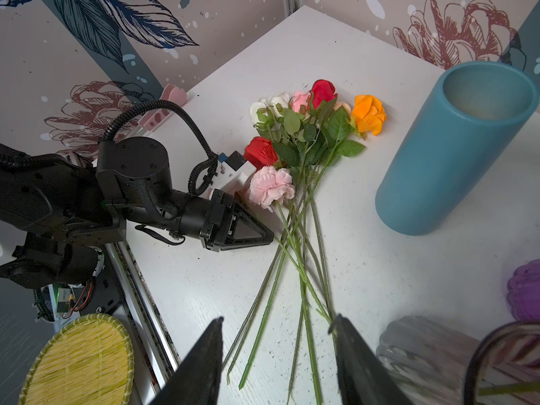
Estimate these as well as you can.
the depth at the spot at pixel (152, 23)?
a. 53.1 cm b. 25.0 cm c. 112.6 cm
a. 53.1 cm
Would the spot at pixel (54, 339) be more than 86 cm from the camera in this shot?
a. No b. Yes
a. No
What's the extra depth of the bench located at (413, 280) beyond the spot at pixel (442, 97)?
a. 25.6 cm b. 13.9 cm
b. 13.9 cm
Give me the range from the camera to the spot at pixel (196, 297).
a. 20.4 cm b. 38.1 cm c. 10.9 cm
b. 38.1 cm
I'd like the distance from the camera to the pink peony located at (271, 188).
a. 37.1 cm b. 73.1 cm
a. 37.1 cm
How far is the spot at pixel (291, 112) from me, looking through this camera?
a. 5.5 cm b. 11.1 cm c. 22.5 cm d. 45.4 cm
d. 45.4 cm
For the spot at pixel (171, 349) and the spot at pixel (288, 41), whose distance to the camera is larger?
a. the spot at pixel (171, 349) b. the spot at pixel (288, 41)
b. the spot at pixel (288, 41)
